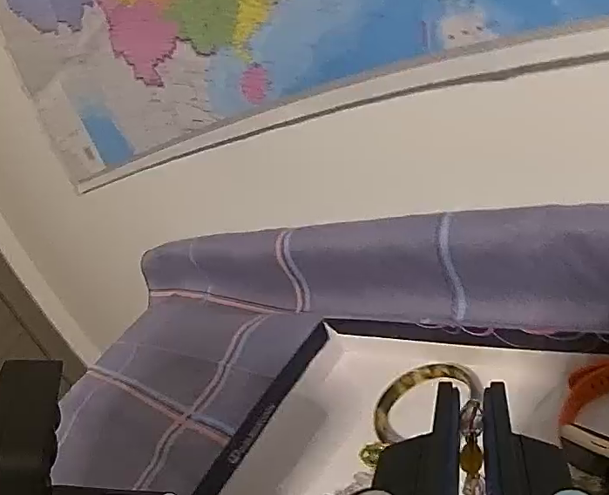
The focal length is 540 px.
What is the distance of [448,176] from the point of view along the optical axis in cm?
35.2

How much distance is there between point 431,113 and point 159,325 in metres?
0.385

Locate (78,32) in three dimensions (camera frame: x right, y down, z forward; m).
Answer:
(-0.273, -0.236, 0.540)

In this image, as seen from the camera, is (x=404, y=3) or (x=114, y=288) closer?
(x=404, y=3)

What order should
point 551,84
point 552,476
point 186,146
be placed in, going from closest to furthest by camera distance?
point 552,476 < point 551,84 < point 186,146

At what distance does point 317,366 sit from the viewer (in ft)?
1.169

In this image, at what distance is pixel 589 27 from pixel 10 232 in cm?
153.4

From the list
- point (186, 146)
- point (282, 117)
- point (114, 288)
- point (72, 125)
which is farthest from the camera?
point (114, 288)

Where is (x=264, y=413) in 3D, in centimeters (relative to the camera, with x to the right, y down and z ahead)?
(-2.9, 10.3, 32.8)

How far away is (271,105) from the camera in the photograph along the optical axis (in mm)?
417

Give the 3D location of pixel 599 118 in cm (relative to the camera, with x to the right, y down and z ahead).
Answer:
(15.9, -7.4, 25.7)

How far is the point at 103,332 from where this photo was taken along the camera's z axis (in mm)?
1318

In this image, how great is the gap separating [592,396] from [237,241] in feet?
1.289

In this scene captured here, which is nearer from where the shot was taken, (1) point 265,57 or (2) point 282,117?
(1) point 265,57

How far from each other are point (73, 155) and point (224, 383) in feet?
1.641

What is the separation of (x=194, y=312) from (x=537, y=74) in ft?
1.349

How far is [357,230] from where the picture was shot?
1.400ft

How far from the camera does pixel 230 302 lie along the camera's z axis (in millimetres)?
555

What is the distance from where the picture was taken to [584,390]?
0.221 metres

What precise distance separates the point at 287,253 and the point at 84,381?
28.8 cm

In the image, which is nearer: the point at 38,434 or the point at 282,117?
the point at 38,434

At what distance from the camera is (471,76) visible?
0.295 meters

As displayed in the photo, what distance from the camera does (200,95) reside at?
466mm
